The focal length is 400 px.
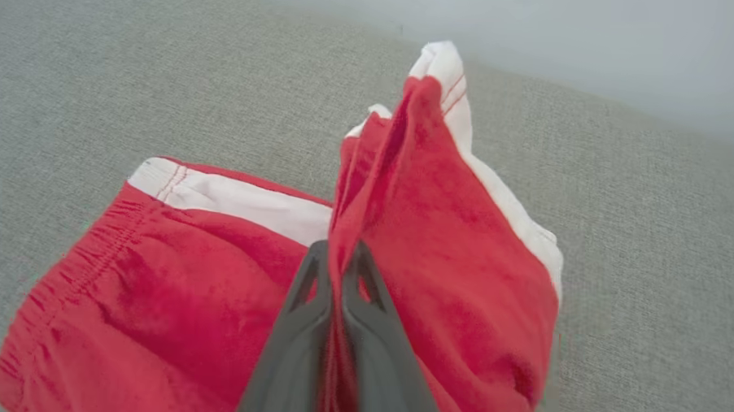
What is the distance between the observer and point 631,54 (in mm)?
400

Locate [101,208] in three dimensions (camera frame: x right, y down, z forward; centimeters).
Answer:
(-14.1, 0.1, 20.4)

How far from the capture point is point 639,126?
28.2 cm

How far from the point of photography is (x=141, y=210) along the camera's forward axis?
6.70 inches

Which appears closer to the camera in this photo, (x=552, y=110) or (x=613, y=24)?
(x=552, y=110)

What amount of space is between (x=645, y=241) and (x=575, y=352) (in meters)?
0.083

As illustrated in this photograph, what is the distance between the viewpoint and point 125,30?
285 mm

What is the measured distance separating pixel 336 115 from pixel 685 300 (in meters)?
0.219

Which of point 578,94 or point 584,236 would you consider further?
point 578,94

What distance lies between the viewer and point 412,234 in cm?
13.9

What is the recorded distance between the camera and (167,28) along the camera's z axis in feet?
0.950

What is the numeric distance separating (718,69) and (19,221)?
0.560 meters

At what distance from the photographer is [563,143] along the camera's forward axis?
261mm

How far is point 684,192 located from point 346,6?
1.240 ft

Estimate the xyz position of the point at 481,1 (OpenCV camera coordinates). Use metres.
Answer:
(0.113, -0.202, 0.412)

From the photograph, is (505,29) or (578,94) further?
(505,29)

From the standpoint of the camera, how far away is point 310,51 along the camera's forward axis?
0.292 m

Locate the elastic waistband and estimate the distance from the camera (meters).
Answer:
[66, 292], 0.142 meters
